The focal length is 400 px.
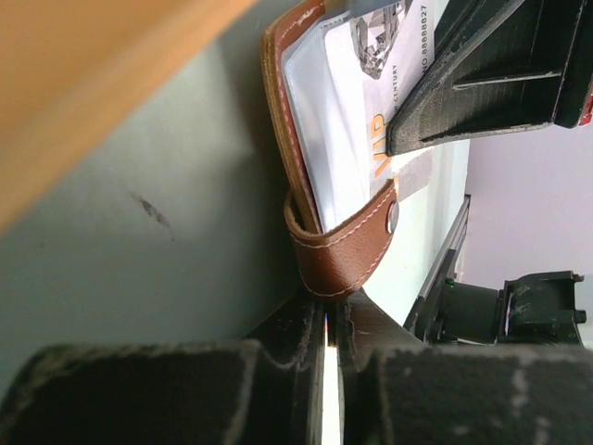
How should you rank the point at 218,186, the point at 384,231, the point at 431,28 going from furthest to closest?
the point at 431,28 → the point at 384,231 → the point at 218,186

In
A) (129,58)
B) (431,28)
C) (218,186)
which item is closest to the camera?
(129,58)

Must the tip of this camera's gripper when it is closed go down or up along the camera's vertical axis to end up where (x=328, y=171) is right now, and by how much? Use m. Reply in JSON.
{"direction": "up", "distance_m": 0.033}

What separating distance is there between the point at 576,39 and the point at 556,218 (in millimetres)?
576

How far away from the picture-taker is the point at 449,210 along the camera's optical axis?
0.482 m

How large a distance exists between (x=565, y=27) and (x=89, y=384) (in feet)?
0.642

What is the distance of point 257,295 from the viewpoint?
114 mm

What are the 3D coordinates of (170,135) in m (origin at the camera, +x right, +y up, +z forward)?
(-0.024, 0.017, 0.079)

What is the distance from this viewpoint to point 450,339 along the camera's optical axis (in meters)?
0.413

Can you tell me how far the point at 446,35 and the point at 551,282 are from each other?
33.2cm

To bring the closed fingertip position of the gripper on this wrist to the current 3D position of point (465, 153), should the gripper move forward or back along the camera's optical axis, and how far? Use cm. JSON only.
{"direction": "forward", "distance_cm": 40.4}

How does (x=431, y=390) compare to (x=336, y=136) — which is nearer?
(x=431, y=390)

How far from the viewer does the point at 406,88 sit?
149 mm

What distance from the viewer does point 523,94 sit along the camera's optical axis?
17.3 cm

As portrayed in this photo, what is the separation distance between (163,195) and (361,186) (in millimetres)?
78

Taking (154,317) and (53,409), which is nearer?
(53,409)

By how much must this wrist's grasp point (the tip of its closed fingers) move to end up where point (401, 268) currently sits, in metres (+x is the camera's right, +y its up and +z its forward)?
(0.063, -0.015, 0.131)

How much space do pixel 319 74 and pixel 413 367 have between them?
8.9 centimetres

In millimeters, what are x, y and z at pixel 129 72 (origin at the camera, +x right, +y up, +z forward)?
(-28, 25, 69)

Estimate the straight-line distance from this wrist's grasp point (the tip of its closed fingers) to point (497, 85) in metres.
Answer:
0.108

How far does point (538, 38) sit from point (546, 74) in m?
0.016

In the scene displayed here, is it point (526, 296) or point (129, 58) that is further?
point (526, 296)

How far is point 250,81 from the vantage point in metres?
0.098

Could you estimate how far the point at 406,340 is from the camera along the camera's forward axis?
78mm

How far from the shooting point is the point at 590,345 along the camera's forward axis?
33.7cm

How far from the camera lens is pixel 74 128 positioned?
0.063m

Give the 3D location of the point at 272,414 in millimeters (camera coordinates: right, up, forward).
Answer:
(-3, -22, 45)
